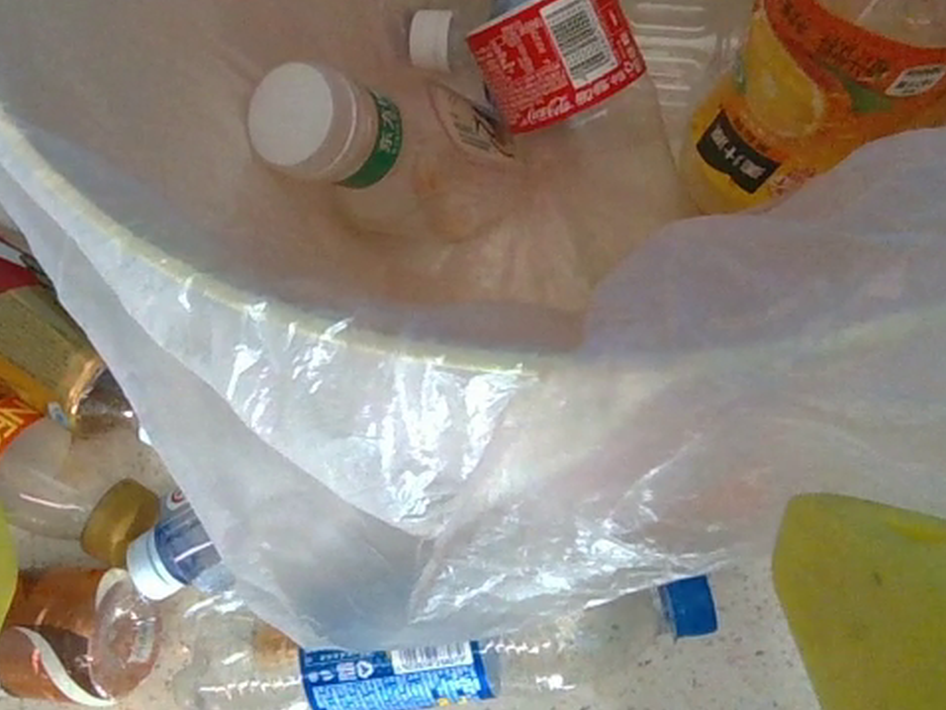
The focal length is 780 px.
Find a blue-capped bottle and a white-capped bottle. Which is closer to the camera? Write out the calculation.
Blue-capped bottle: pixel (246, 669), depth ≈ 38.3 cm
White-capped bottle: pixel (422, 165), depth ≈ 31.5 cm
Depths: 31.5 < 38.3
Closer to the camera: white-capped bottle
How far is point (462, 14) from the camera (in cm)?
39.4
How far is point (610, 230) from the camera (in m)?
0.365
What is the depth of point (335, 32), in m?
0.333
